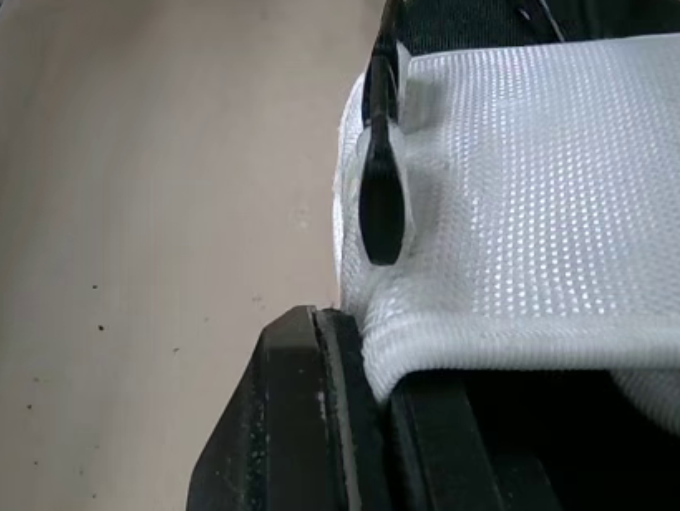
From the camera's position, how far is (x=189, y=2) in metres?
0.20

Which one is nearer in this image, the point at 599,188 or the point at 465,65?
the point at 599,188

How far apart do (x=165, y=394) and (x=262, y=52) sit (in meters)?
0.11

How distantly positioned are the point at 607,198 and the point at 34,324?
112mm

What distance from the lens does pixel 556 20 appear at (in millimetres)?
134

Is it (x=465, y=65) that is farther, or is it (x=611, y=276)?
(x=465, y=65)

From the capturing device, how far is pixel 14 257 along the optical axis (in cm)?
14.5

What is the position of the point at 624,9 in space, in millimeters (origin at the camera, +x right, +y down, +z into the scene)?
(57, -49, 135)

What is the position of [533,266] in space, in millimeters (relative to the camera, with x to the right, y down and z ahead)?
(22, 1, 75)

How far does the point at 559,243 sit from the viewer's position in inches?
3.09

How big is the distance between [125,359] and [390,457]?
81 millimetres

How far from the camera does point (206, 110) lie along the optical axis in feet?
0.56

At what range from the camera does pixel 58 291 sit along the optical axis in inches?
5.44

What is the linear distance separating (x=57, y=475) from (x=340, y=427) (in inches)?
2.99

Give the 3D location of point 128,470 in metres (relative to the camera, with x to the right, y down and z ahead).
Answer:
(-0.037, 0.038, 0.113)

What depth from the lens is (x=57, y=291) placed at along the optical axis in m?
0.14

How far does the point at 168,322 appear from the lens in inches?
5.16

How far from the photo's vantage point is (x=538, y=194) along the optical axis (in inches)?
3.42

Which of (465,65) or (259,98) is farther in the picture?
(259,98)

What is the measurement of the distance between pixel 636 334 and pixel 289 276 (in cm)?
7.9

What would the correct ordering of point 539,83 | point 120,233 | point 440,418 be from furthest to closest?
1. point 120,233
2. point 539,83
3. point 440,418

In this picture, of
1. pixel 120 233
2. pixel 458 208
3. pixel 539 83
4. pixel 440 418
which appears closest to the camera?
pixel 440 418
